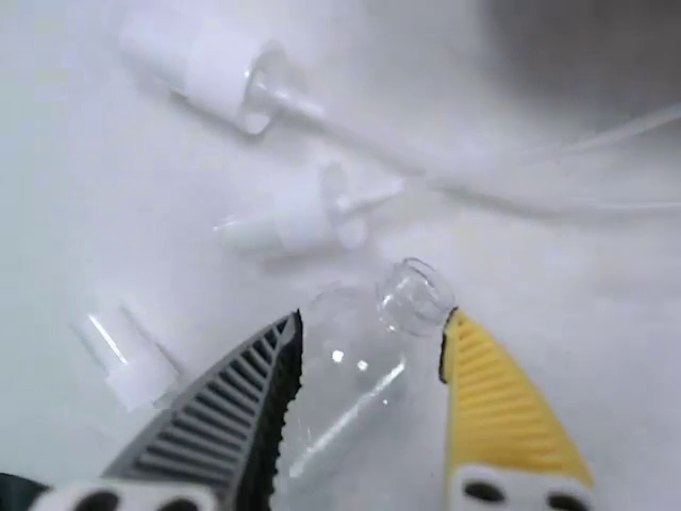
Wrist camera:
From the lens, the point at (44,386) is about 24.1 cm away.
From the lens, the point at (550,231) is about 12.9 cm away.
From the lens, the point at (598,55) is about 11.1 cm away.
